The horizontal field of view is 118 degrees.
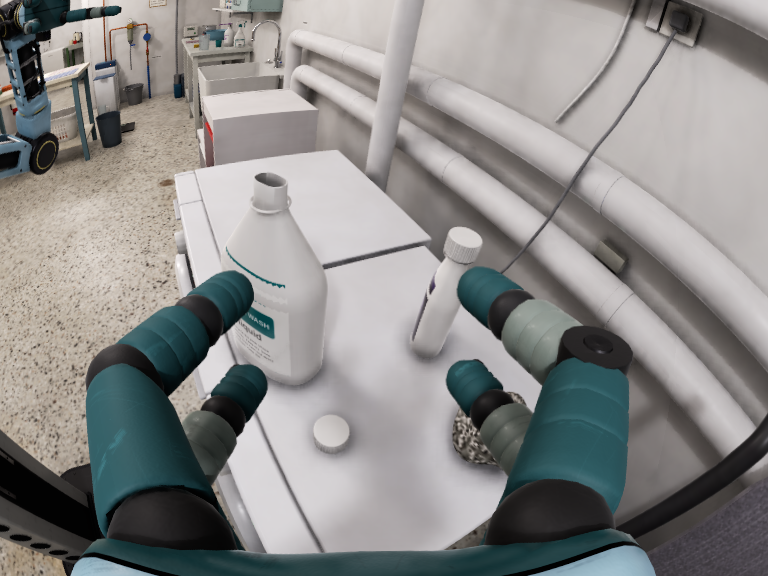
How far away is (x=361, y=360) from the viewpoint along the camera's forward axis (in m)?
0.661

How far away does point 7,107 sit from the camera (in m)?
2.837

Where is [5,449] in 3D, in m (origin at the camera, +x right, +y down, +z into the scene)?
(-0.810, 0.346, 0.449)

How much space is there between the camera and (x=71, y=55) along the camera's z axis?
186.09 inches

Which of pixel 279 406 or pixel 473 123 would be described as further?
pixel 473 123

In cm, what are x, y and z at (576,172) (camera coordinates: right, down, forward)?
(40.5, -24.3, 69.0)

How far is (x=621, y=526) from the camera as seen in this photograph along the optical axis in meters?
0.412

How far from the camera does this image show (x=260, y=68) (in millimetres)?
2386

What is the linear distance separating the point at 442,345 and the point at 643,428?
0.656 meters

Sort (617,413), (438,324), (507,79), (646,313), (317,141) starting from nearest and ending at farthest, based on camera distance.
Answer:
(617,413) → (438,324) → (646,313) → (507,79) → (317,141)

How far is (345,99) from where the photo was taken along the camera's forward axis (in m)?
1.435

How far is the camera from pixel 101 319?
1.520 m

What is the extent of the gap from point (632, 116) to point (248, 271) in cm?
83.6

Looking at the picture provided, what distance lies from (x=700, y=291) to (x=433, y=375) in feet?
1.771

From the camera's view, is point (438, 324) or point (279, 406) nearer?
point (279, 406)

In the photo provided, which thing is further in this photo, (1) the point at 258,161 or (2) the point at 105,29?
(2) the point at 105,29

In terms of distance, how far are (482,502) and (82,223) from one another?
284.4 cm

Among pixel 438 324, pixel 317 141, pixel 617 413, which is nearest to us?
pixel 617 413

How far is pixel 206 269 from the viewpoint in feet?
2.490

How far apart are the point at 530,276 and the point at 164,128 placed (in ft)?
13.122

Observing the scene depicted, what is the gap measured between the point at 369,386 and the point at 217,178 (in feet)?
2.710

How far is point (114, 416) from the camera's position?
48 mm

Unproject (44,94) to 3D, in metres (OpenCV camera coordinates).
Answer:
(-0.642, -0.366, 0.430)
